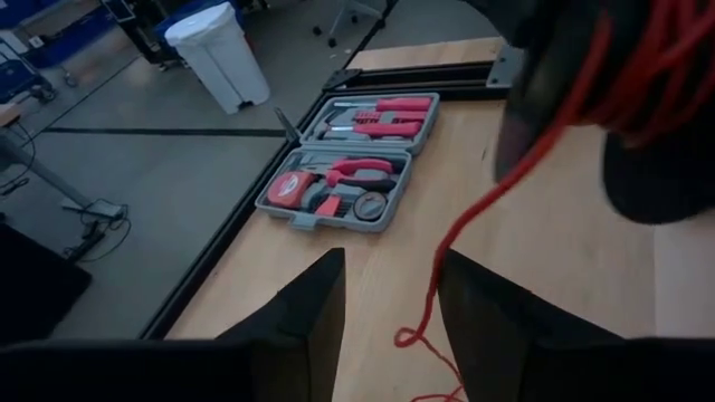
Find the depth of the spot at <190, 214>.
76.9in.
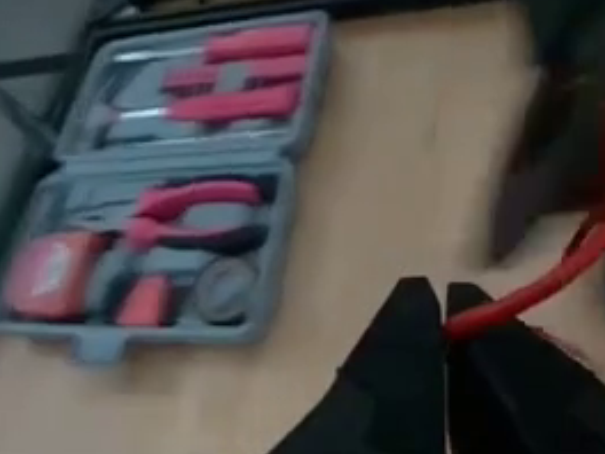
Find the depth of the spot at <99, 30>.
25.2in.
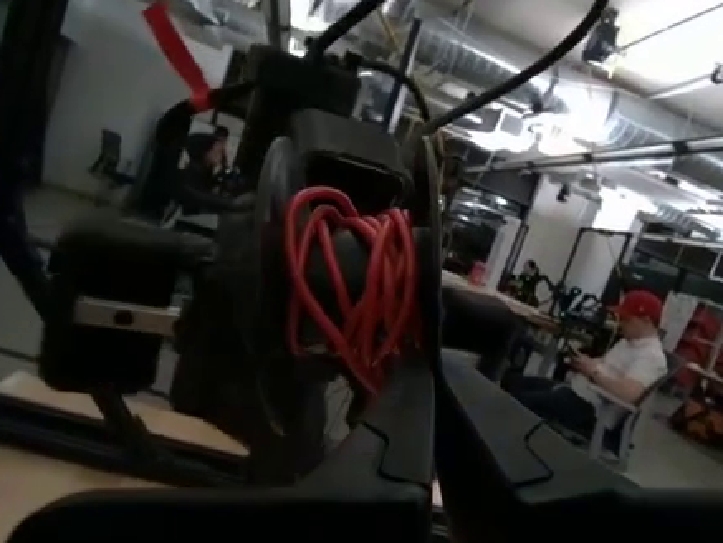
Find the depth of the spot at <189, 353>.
7.5in.
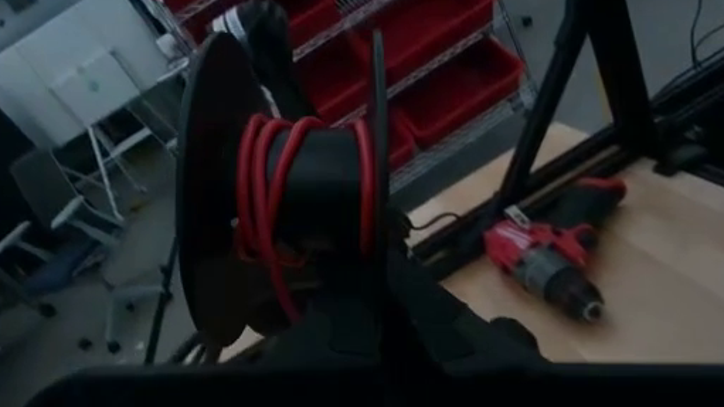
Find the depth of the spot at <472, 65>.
82.5in.
